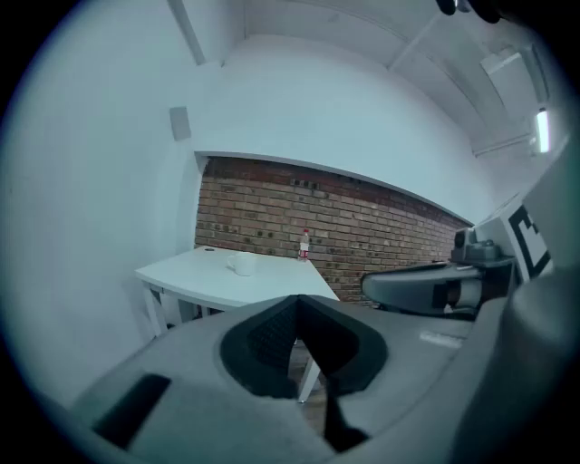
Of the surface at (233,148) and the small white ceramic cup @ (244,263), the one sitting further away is the surface at (233,148).
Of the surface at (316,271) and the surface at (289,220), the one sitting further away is the surface at (289,220).
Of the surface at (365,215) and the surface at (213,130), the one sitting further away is the surface at (365,215).
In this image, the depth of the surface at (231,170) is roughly 92.3 centimetres.
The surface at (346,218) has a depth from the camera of 103.4 centimetres.
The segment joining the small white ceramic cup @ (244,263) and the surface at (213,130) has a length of 90.4 centimetres.
